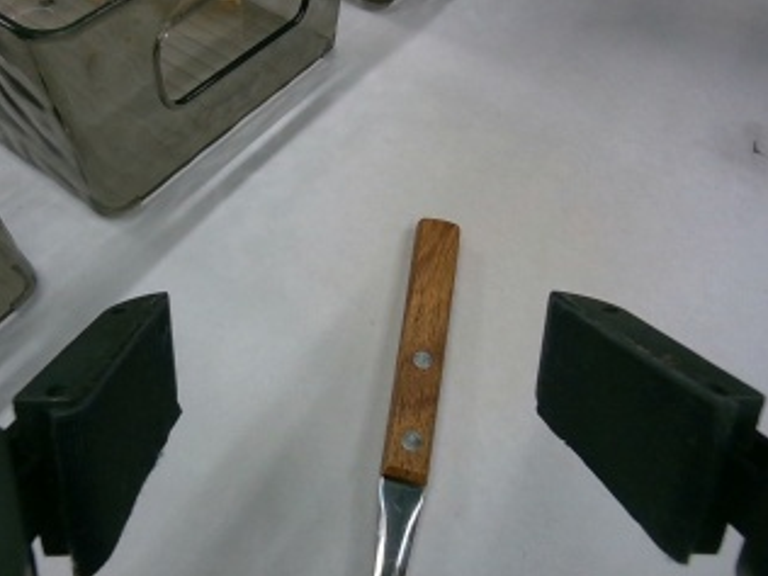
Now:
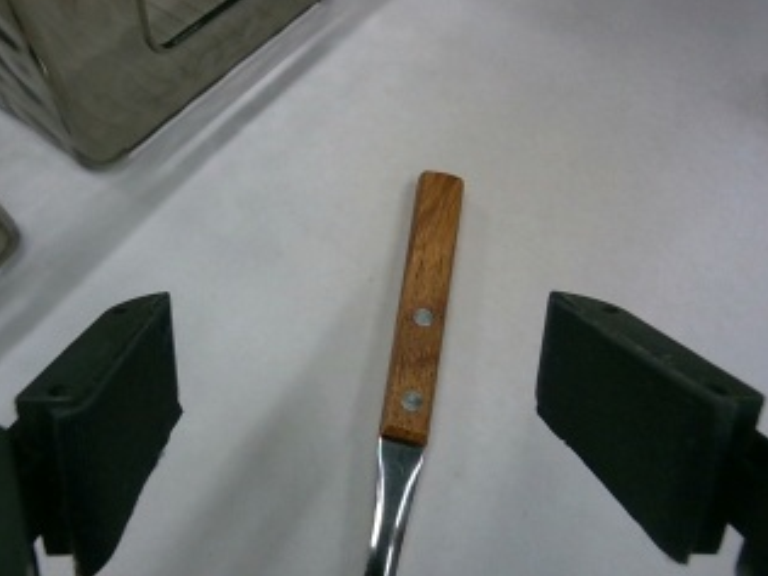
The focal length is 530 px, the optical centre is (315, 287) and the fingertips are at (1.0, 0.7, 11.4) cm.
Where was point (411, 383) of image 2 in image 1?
[411, 424]
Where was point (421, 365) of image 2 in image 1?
[421, 406]
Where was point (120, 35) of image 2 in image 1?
[136, 92]
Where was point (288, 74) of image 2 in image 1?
[292, 125]
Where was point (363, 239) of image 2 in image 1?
[364, 283]
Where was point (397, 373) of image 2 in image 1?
[397, 414]
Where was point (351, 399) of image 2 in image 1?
[353, 439]
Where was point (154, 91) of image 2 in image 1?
[166, 142]
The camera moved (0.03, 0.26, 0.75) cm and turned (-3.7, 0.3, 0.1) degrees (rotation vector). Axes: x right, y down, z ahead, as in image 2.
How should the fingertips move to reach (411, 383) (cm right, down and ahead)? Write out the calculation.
Match in image 1: (411, 424)
Lens distortion: small
Corrected for the turn = (411, 424) rotated by (3.7, -0.3, -0.1) degrees = (407, 388)
Shift in y = 388 − 383 = 5 px, too small to triangulate
Estimated depth ≈ 15.0 cm
Right of the camera = (x − centre x) × depth ÷ focal length = (411 − 315) × 15.0 ÷ 530 = 2.7 cm
Down from the camera = (y − centre y) × depth ÷ focal length = (383 − 287) × 15.0 ÷ 530 = 2.7 cm
Offset = (right, down, depth) − fingertips = (2.7, 2.7, 15.0) − (1.0, 0.7, 11.4) = (1.7, 2.0, 3.6) cm
Is that point where the fingertips would close? no
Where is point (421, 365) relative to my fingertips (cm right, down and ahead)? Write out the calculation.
Match in image 1: (421, 406)
Lens distortion: small
Corrected for the turn = (421, 406) rotated by (3.7, -0.3, -0.1) degrees = (417, 370)
Shift in y = 370 − 365 = 5 px, too small to triangulate
Estimated depth ≈ 15.2 cm
Right of the camera = (x − centre x) × depth ÷ focal length = (421 − 315) × 15.2 ÷ 530 = 3.0 cm
Down from the camera = (y − centre y) × depth ÷ focal length = (365 − 287) × 15.2 ÷ 530 = 2.2 cm
Offset = (right, down, depth) − fingertips = (3.0, 2.2, 15.2) − (1.0, 0.7, 11.4) = (2.0, 1.5, 3.8) cm
Is that point where the fingertips would close? no
